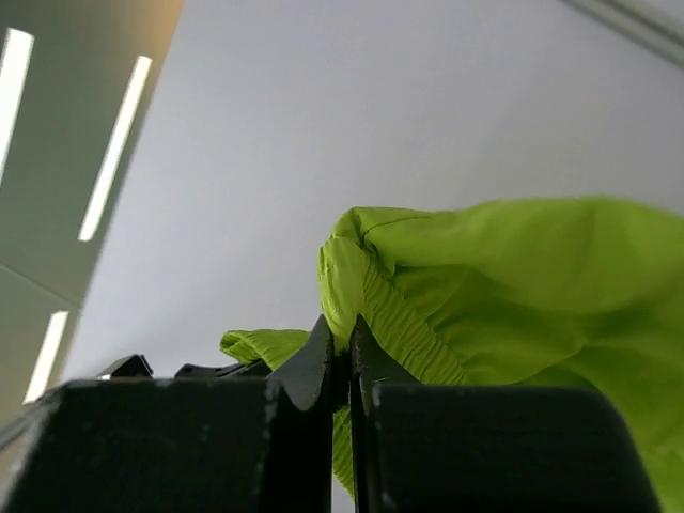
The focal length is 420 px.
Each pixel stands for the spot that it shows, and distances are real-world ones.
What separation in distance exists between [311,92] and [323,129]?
54 mm

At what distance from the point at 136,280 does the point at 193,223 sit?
0.17 meters

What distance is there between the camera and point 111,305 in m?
0.75

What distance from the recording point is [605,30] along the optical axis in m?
0.51

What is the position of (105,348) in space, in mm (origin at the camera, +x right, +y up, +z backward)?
(-466, -180, -781)

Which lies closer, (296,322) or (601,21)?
(601,21)

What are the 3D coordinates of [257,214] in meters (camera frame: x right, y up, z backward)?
(-0.140, 0.067, -0.648)

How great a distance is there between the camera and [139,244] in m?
0.70

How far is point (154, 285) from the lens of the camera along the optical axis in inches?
28.27

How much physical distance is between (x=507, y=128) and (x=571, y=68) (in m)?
0.11

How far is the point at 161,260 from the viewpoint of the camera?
0.70 m

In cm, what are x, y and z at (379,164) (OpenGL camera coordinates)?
(5.0, 13.5, -59.8)

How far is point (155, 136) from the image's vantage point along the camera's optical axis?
63.3 cm

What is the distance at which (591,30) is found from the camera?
50.8cm

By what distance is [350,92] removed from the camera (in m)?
0.57

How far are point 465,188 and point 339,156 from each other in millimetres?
190

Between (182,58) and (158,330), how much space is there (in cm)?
46.6

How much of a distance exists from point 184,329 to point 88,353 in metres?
0.23

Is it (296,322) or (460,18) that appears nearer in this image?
(460,18)

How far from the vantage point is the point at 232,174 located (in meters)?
0.63
